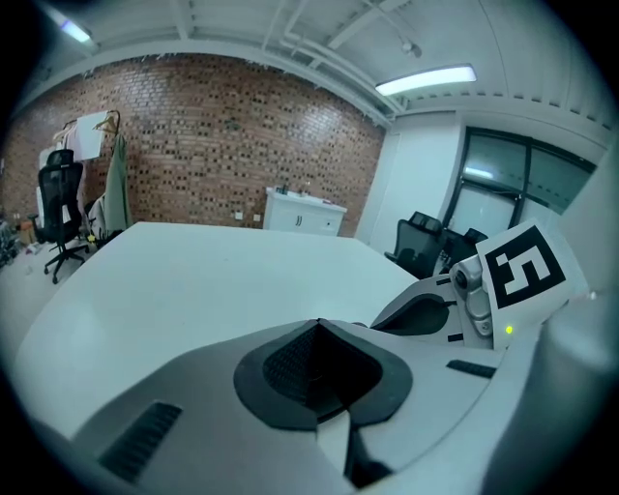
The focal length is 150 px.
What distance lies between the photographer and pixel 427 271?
3.682 ft

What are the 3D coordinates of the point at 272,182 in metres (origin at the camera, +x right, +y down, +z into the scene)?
(-0.557, -0.852, 1.761)

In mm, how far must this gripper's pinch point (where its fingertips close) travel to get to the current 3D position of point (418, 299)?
109

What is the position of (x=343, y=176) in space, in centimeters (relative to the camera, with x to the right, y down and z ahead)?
(44.9, -113.3, 215.9)

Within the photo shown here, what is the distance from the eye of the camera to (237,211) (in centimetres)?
172.1

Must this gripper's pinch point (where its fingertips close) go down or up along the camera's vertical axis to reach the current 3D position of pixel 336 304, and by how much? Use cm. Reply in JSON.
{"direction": "down", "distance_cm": 4.0}

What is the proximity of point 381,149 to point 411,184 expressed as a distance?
96.0cm

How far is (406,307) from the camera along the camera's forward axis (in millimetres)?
142

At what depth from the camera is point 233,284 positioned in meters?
0.208

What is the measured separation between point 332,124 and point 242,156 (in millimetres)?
1318

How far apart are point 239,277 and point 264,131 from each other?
1.955 metres

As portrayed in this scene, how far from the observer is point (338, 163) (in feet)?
6.659

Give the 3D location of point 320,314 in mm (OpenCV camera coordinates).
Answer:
(8, 99, 205)

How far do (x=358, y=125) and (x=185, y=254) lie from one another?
2.709 meters

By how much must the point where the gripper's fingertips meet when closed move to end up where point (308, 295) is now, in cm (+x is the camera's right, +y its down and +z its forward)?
(-2.0, 2.6, 12.7)

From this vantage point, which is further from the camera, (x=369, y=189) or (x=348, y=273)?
(x=369, y=189)

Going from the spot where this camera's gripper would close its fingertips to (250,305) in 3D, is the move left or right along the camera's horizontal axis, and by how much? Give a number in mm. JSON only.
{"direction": "left", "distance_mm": 97}

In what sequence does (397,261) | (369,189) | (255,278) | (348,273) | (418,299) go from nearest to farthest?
(418,299), (255,278), (348,273), (397,261), (369,189)

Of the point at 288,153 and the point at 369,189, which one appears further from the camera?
the point at 369,189

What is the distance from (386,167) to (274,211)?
2.010m

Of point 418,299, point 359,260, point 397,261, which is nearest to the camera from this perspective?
point 418,299

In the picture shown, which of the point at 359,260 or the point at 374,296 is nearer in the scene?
the point at 374,296

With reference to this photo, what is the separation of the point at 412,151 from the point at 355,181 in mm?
1023

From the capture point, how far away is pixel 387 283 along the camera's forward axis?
13.15 inches

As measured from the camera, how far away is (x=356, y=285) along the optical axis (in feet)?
0.975

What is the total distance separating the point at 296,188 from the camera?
193.7 centimetres

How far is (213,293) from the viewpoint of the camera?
0.588 feet
